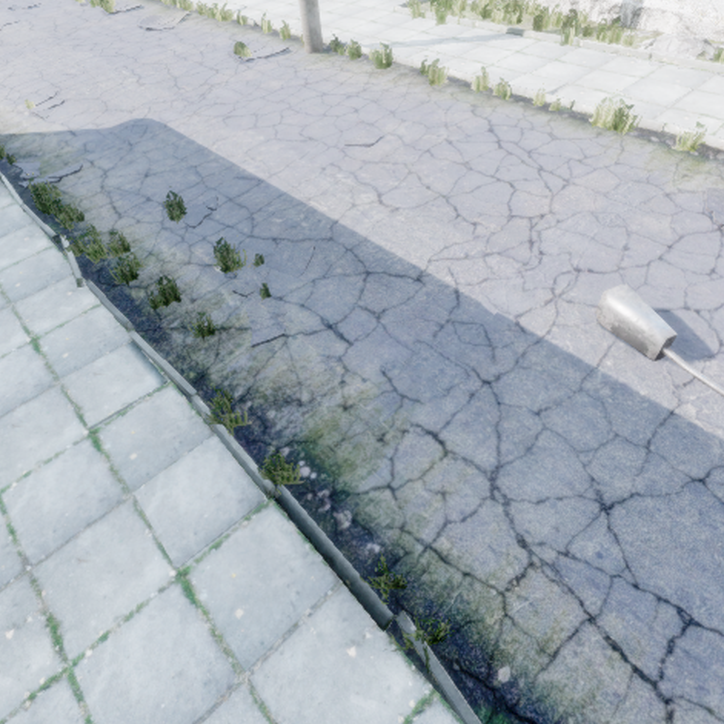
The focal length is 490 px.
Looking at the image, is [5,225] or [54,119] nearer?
[5,225]

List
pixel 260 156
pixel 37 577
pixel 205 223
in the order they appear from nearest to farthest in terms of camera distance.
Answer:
pixel 37 577, pixel 205 223, pixel 260 156

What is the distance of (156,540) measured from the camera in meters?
4.46

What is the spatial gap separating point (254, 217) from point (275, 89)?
5359 millimetres

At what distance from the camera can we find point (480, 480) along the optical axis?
4692 mm

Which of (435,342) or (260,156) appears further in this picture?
(260,156)

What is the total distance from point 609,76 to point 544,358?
831 centimetres

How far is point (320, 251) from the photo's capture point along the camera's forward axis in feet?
23.3

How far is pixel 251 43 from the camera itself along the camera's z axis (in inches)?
530

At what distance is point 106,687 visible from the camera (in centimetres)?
375

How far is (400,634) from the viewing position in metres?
3.91

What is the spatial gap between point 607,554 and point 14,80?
17.6 metres

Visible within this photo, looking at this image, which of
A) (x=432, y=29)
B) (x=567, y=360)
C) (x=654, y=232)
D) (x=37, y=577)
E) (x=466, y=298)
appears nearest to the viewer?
(x=37, y=577)

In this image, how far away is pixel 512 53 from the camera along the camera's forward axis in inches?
459

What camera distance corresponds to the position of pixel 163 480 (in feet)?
15.8

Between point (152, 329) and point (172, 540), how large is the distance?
2901 millimetres

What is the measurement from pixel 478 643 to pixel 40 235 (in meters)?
8.52

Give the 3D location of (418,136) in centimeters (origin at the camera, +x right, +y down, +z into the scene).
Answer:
(106, -431, 922)

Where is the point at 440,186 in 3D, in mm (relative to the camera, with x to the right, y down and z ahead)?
(1270, -2888, 8022)

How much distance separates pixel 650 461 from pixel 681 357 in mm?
1463

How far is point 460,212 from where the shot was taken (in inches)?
295

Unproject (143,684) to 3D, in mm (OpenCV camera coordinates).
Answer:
(-1662, 2437, 3755)

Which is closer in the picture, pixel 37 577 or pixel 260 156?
pixel 37 577
